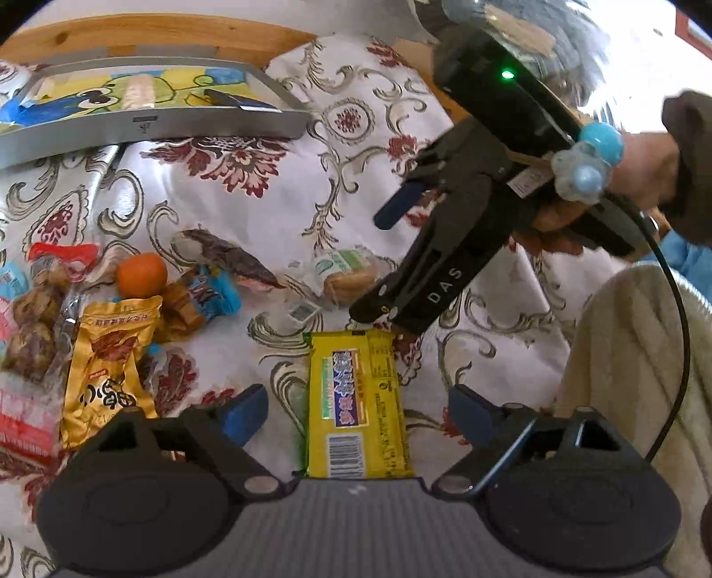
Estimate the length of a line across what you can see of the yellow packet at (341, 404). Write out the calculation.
Real span ≈ 5.0 cm
Opposite edges: (308, 405), (401, 403)
Span in pixels = sqrt((401 - 308)^2 + (405 - 403)^2) = 93 px
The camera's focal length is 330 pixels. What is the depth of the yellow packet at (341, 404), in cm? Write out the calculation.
Distance = focal length * real span / span in pixels = 330 * 5.0 / 93 = 17.7 cm
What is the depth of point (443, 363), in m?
0.244
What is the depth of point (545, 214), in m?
0.149
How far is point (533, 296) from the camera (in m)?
0.279
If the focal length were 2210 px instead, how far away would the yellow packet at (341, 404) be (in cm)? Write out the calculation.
Distance = focal length * real span / span in pixels = 2210 * 5.0 / 93 = 118.8 cm
